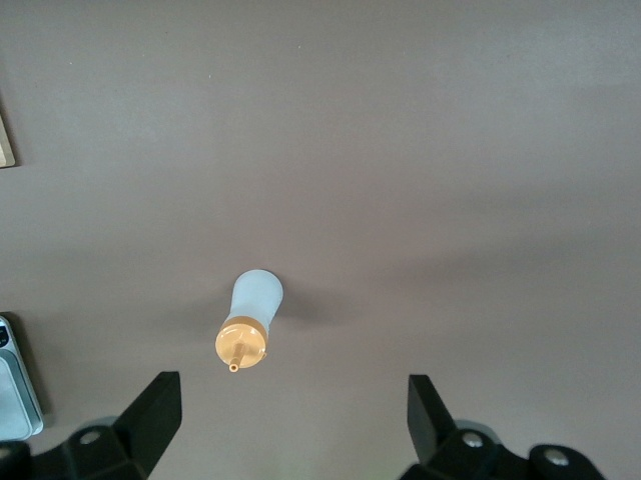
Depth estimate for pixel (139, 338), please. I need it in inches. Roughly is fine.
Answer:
23
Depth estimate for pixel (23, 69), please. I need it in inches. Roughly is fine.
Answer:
19
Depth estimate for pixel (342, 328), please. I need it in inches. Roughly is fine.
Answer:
23
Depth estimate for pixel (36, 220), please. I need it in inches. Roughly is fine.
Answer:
21
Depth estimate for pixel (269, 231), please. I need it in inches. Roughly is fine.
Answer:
21
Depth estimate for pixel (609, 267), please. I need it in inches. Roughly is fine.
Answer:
22
